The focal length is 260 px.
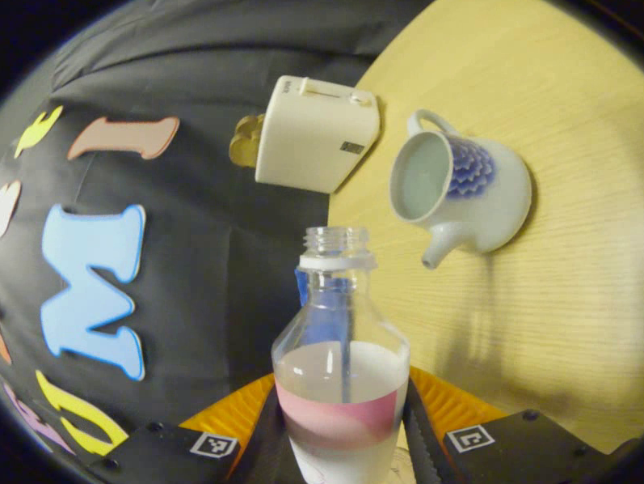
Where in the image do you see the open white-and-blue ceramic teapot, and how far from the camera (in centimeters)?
[461, 193], 12.1 centimeters

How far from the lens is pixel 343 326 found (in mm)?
93

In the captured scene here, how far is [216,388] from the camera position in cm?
41.5

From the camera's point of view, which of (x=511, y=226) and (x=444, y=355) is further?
(x=444, y=355)

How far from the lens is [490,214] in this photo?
4.94 inches

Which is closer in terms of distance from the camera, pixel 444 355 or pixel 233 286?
pixel 444 355

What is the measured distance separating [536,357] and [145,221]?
61.2cm

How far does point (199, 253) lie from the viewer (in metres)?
0.463

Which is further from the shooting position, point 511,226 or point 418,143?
point 418,143

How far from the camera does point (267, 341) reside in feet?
1.565

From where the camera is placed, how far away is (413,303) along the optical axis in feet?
0.809

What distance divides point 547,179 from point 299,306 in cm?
48.9

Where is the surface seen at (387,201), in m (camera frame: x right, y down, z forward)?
(0.089, -0.064, 0.341)

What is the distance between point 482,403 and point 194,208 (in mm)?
545

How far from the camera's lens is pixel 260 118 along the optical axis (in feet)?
1.251

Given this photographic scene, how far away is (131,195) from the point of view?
0.436 m

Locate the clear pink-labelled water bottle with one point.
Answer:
(340, 382)

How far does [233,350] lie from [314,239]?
1.491 feet

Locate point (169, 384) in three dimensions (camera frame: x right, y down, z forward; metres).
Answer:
(-0.320, 0.322, 0.383)
